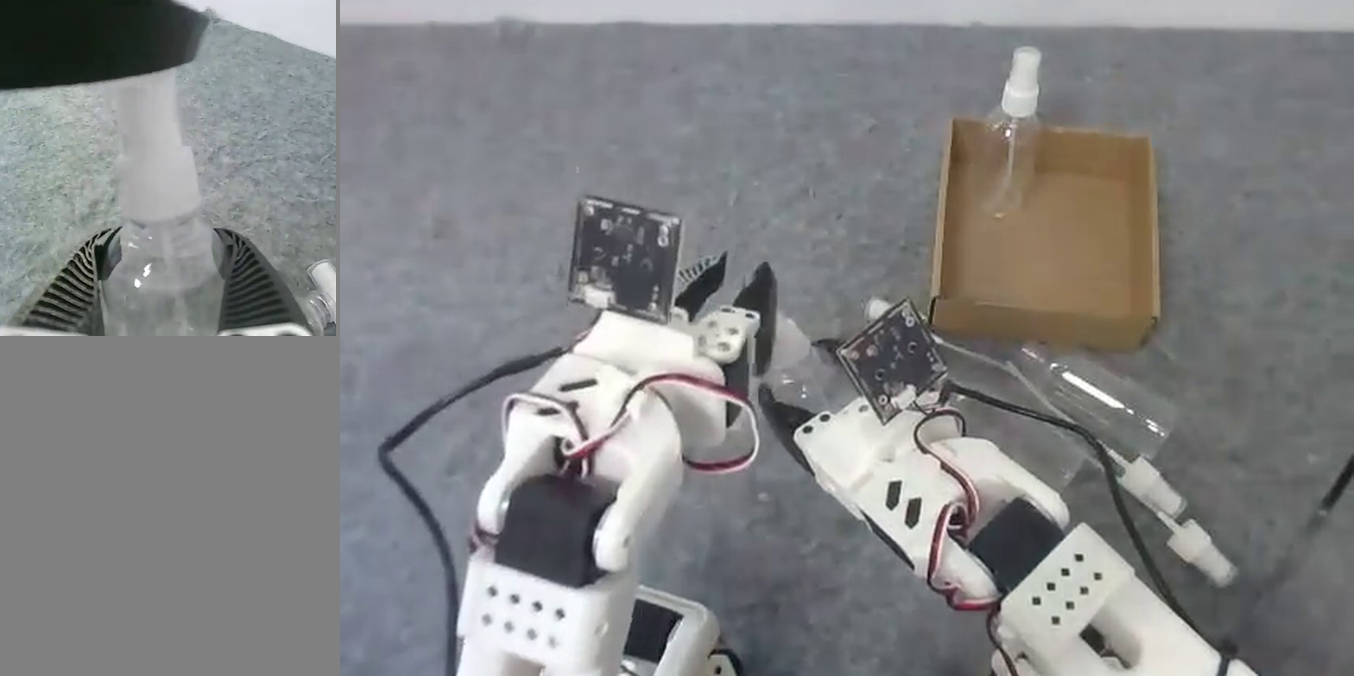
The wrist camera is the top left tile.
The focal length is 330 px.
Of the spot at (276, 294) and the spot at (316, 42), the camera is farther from the spot at (316, 42).
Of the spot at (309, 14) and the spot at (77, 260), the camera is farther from the spot at (309, 14).
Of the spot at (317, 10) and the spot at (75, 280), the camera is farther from the spot at (317, 10).
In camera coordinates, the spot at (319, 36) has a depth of 404 mm.
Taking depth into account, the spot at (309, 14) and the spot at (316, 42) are 35 mm apart.
